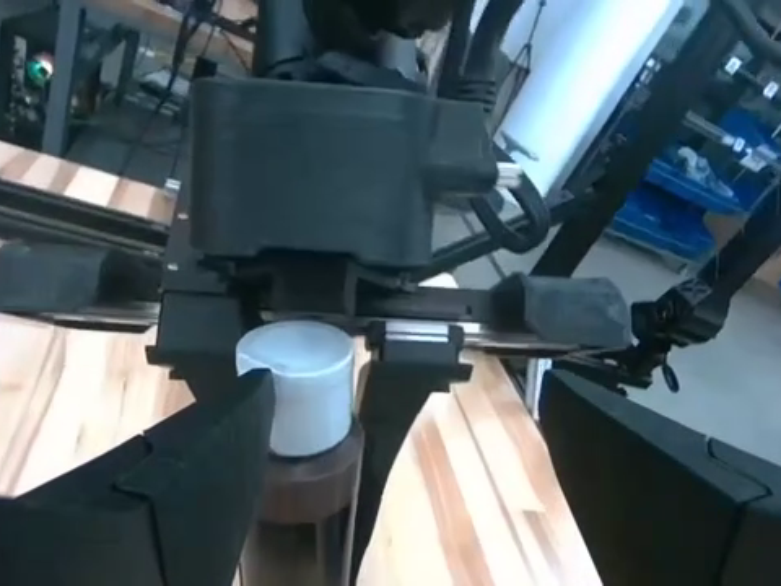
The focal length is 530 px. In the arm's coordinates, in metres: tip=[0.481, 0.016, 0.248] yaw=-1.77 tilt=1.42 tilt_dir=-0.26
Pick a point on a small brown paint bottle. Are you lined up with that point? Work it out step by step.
Small brown paint bottle: pixel (301, 427)
Spot straight below the gripper: (359, 494)
Error right in the picture ≈ -0.020 m
Error up in the picture ≈ -0.002 m
Picture right, in the arm's axes = (cos(yaw), sin(yaw)) = (cos(-1.77), sin(-1.77)) = (-0.198, -0.980)
Picture up, in the arm's axes = (-sin(yaw), cos(yaw)) = (0.980, -0.198)
Move = error right × picture right + error up × picture up = -0.020 × (-0.198, -0.980) + (-0.002) × (0.980, -0.198) = (0.002, 0.020) m
Goal = tip + move = (0.481, 0.016) + (0.002, 0.020) = (0.483, 0.036) m
Length of the move = √(0.002² + 0.020²) = 0.02010 m
Lined up (within 0.02 m)? 0.02010 ≥ 0.02, so no
